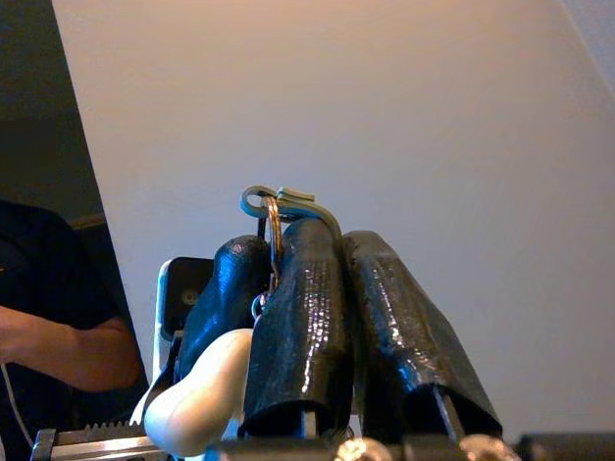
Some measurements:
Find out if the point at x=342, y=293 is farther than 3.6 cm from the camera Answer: yes
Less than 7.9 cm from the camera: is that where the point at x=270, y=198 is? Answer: no
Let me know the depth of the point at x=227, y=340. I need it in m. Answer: roughly 0.098 m
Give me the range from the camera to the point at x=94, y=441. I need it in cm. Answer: roughly 12.4 cm
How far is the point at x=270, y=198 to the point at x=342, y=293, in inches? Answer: roughly 2.0 in
